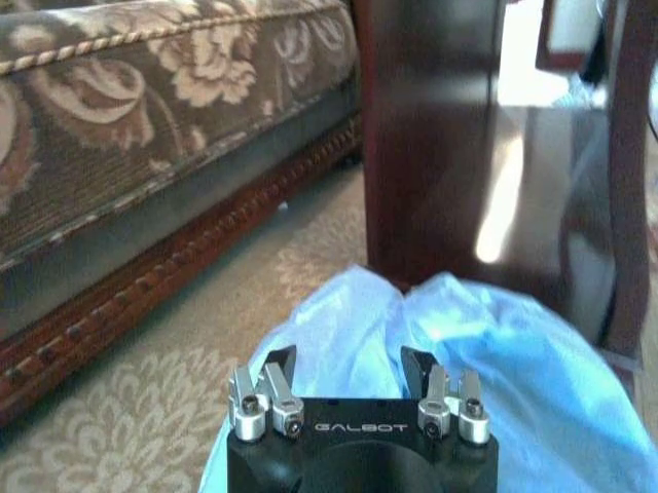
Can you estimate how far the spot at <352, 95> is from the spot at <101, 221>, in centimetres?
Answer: Around 84.5 centimetres
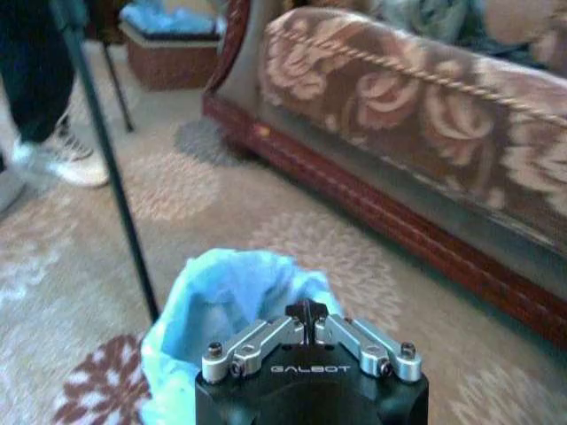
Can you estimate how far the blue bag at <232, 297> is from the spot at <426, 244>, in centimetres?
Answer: Around 60.6 centimetres
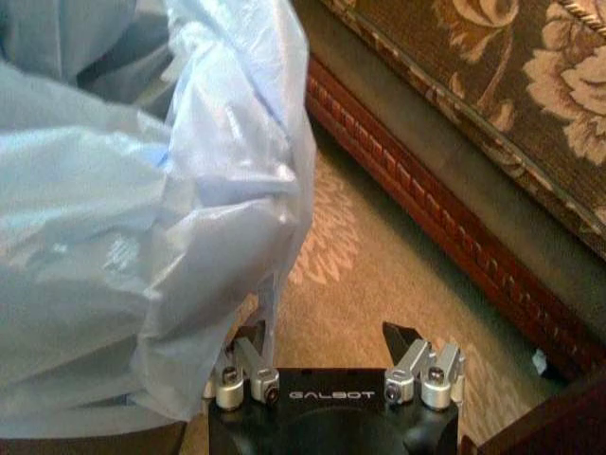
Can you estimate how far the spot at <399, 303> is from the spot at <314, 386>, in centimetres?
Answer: Around 52.4 centimetres
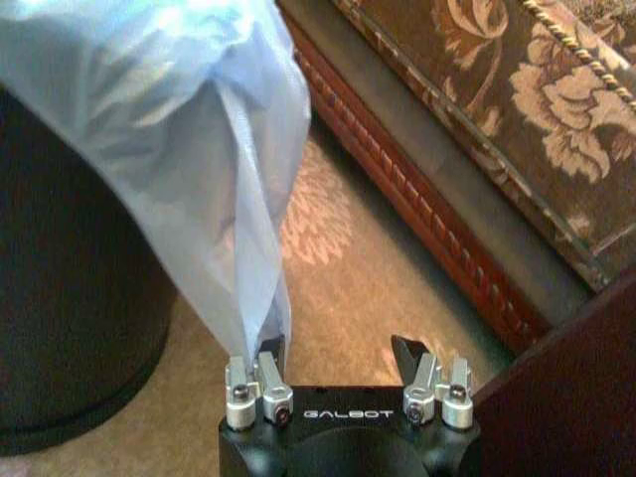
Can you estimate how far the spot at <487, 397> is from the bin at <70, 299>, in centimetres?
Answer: Around 40.8 centimetres
